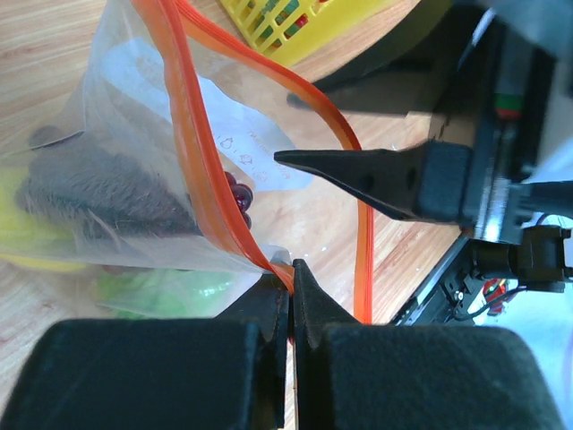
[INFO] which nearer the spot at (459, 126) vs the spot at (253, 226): the spot at (459, 126)
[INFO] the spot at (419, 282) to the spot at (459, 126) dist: 40.5cm
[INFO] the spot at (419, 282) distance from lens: 49.4cm
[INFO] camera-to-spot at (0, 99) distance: 27.1cm
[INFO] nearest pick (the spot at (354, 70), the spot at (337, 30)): the spot at (354, 70)
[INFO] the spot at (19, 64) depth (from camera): 28.0cm
